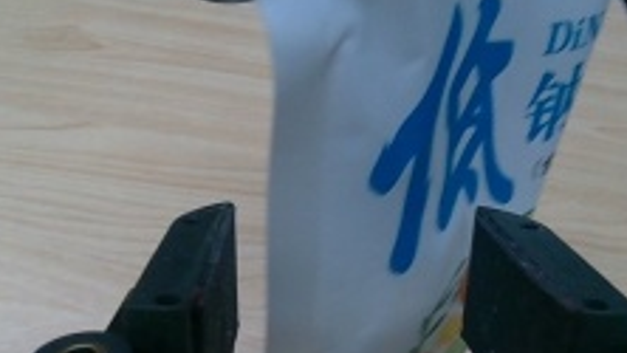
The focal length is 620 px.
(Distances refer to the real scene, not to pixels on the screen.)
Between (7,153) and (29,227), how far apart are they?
0.146ft

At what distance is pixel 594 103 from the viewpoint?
31.7cm

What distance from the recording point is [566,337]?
0.071 metres

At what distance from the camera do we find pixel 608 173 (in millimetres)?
274

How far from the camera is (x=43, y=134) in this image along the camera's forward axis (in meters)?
0.258

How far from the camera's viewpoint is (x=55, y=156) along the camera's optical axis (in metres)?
0.248

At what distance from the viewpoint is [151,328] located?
7.0cm

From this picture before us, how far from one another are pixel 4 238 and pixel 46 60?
0.382 feet

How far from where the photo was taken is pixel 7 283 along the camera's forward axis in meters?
0.199

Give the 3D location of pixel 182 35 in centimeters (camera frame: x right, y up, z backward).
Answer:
(-6.9, 7.3, -32.8)

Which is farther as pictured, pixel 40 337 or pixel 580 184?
pixel 580 184

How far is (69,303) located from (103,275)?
1.5cm

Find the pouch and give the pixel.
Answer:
(413,179)

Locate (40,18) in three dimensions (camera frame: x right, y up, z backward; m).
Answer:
(-0.143, 0.082, -0.327)

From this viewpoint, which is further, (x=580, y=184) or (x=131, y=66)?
(x=131, y=66)

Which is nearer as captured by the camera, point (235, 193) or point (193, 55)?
point (235, 193)

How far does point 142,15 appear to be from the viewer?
13.34 inches

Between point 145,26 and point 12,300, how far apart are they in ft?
0.595
